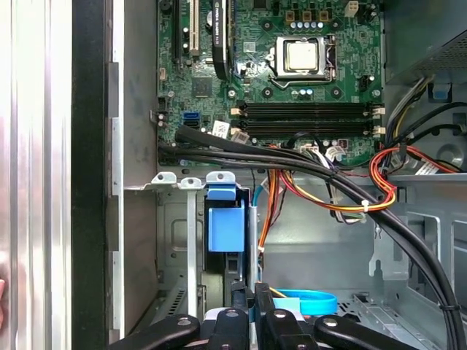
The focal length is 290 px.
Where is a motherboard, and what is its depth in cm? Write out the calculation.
Location: (257, 72)
Endpoints: (157, 82), (382, 82)
Apparent span = 382 - 157 = 225 px
True span ~ 24.7 cm
Depth = focal length * true span / apparent span = 290 * 24.7 / 225 = 31.8 cm
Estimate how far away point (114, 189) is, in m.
0.16
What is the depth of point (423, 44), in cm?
25.7
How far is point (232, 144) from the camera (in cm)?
24.4
